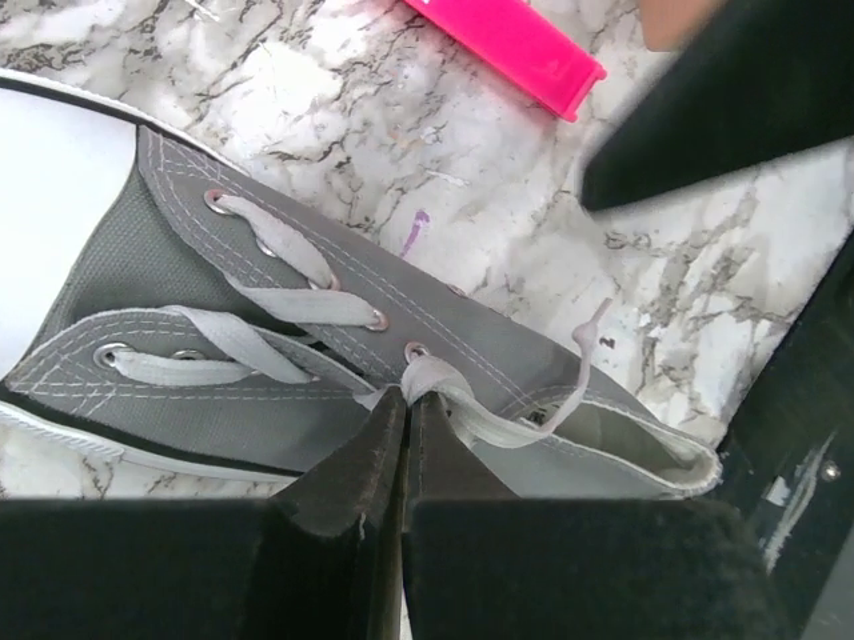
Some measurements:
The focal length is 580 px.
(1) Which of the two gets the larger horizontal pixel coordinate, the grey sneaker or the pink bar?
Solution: the pink bar
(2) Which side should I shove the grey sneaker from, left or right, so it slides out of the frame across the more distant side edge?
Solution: left
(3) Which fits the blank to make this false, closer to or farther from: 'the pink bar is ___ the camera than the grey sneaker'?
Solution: closer to
